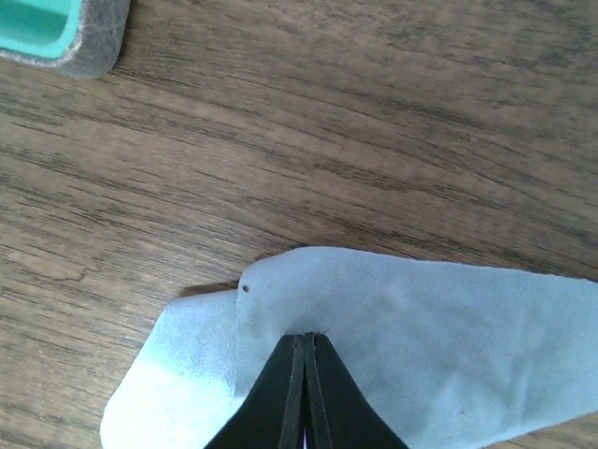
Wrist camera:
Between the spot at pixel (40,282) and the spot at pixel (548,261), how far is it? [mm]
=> 135
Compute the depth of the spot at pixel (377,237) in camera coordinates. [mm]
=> 92
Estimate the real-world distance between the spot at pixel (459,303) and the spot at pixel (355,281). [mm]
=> 26
